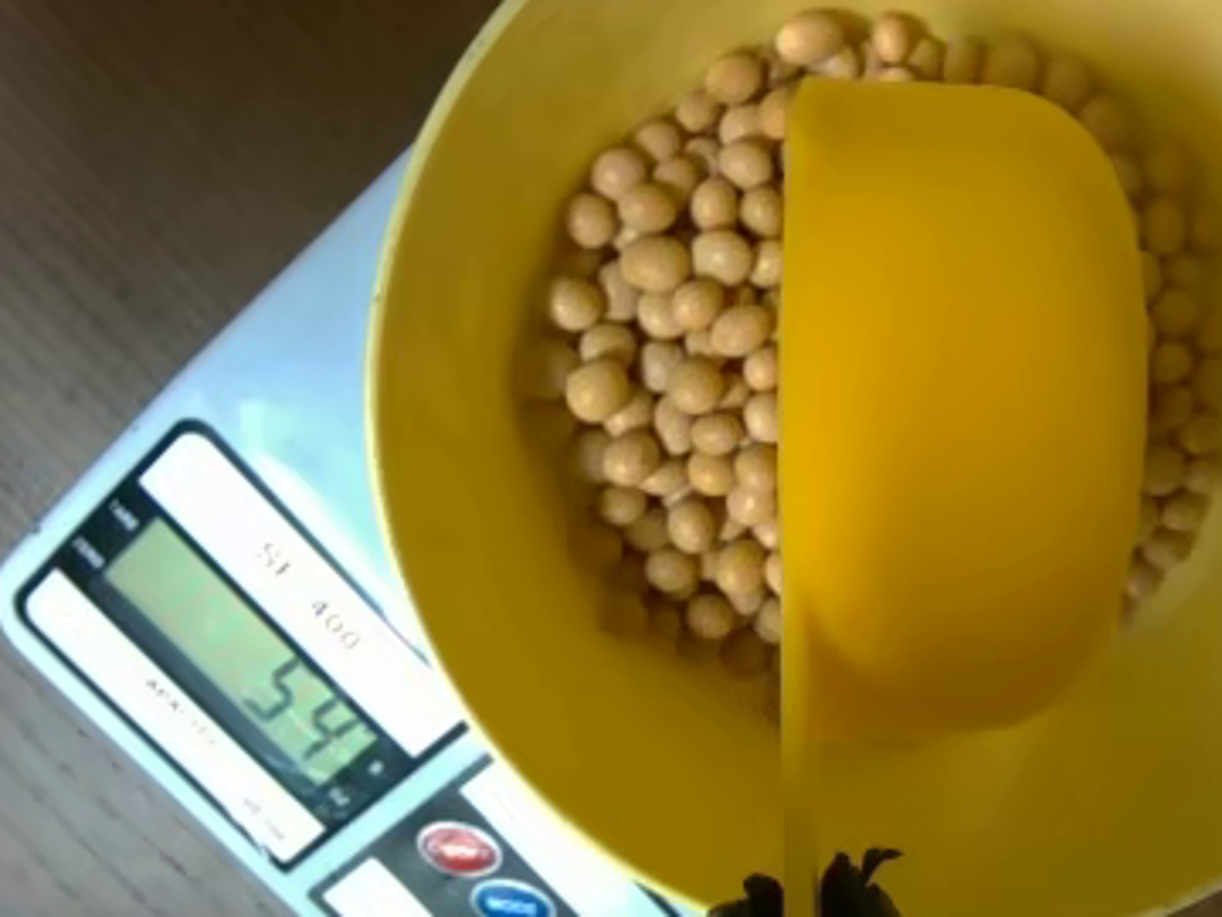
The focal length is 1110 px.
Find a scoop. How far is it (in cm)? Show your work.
Location: (962, 460)
Endpoints: (782, 494), (1138, 494)
Span in the image = 1138 - 782 = 356 px
Actual span ≈ 3.0 cm
Distance from the camera = focal length · actual span / span in the image = 1110 · 3.0 / 356 = 9.4 cm
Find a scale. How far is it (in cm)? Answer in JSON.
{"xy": [198, 602], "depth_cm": 18.5}
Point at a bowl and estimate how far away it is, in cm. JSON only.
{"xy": [1067, 823], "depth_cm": 14.0}
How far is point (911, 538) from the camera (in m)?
0.09
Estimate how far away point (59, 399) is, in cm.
19.4
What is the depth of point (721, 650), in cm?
15.5
